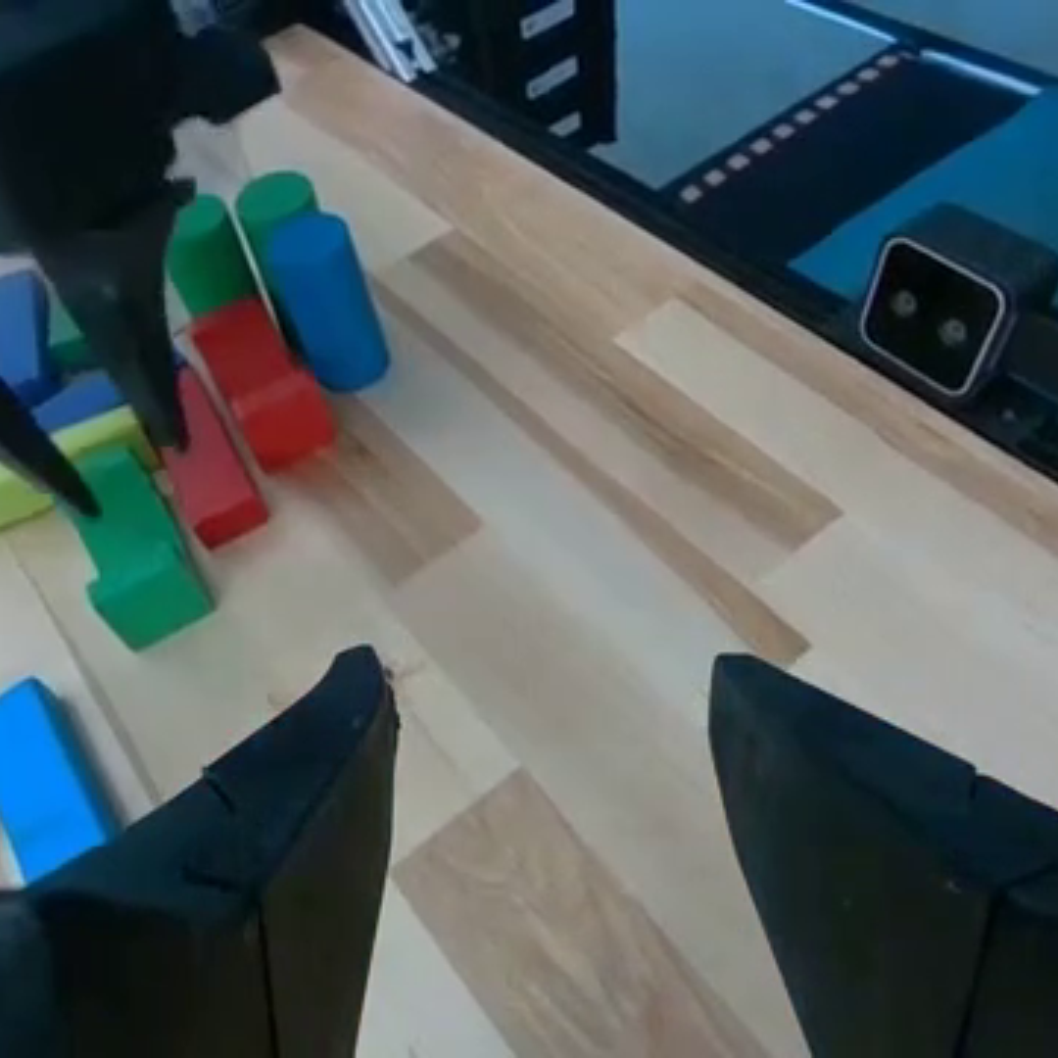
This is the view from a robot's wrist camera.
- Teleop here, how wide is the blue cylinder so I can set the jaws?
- about 29 mm
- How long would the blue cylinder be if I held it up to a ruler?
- about 64 mm
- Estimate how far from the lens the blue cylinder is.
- about 329 mm
